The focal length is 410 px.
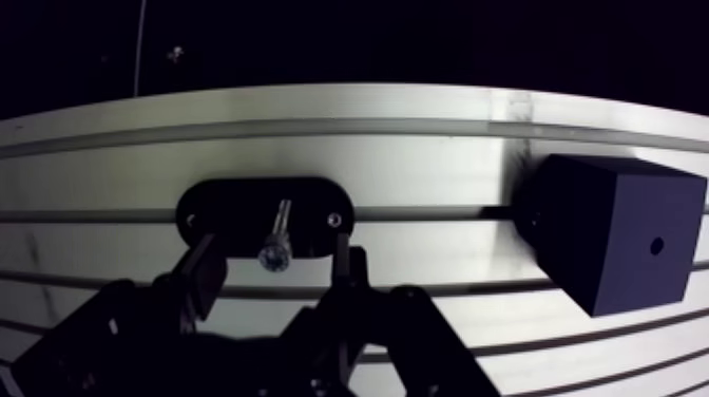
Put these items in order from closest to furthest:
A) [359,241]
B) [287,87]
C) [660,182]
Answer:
[660,182]
[287,87]
[359,241]

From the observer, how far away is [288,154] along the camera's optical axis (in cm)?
22.4

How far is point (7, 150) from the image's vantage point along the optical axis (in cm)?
22.3

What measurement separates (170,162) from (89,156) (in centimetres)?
6.2

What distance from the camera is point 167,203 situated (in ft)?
0.75

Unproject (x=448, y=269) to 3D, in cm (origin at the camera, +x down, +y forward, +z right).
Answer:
(3.7, 24.2, 6.1)

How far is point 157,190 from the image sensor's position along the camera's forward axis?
0.23 metres

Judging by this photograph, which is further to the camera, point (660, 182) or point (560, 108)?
point (560, 108)

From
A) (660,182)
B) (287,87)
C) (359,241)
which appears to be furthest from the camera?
(359,241)

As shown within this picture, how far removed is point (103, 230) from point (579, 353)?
0.36 meters

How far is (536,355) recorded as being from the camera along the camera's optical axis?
262mm

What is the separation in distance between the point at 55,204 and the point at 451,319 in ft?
0.93

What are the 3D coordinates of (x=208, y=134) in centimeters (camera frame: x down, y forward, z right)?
(-4.4, 22.5, -8.3)

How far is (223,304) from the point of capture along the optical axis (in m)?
0.25

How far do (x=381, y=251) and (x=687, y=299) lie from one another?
28.1 cm

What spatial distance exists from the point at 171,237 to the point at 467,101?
0.641ft

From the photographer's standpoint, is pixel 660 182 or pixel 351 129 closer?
pixel 660 182

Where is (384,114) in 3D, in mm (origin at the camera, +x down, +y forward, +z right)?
(-52, 217, 19)

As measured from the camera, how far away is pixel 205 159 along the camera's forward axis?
22.4 cm

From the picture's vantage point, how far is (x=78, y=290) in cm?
24.6

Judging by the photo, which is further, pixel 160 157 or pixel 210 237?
pixel 160 157

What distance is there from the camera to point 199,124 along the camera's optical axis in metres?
0.22

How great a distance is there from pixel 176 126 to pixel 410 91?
0.14 meters
